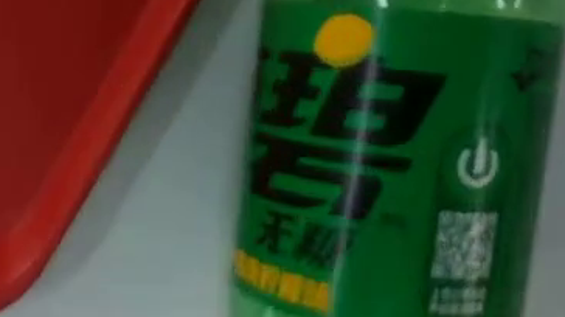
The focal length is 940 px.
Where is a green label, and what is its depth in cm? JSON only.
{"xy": [401, 123], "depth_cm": 17.7}
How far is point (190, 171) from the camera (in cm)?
23.9
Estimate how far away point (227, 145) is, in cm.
23.8
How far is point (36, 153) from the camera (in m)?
0.237
